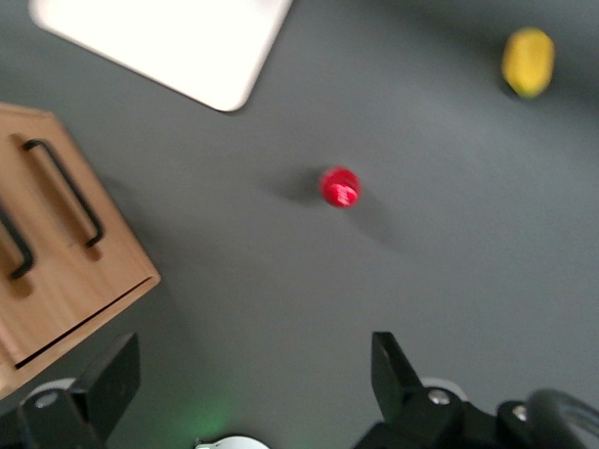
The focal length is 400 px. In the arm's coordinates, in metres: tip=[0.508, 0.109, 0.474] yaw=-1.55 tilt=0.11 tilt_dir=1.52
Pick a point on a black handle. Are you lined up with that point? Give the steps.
Black handle: at (29, 260)
Spot straight below the gripper: (304, 199)
Offset right in the picture ≈ -0.272 m
Offset up in the picture ≈ -0.030 m
Picture right, in the arm's axes = (cos(yaw), sin(yaw)) = (cos(-1.55), sin(-1.55)) = (0.021, -1.000)
Picture up, in the arm's axes = (-sin(yaw), cos(yaw)) = (1.000, 0.021)
Move = offset right × picture right + offset up × picture up = -0.272 × (0.021, -1.000) + (-0.030) × (1.000, 0.021) = (-0.036, 0.271) m
New position = tip + move = (0.508, 0.109) + (-0.036, 0.271) = (0.472, 0.380) m
Length of the move = √((-0.036)² + 0.271²) = 0.273 m
Lined up (within 0.02 m)? 0.273 ≥ 0.02, so no
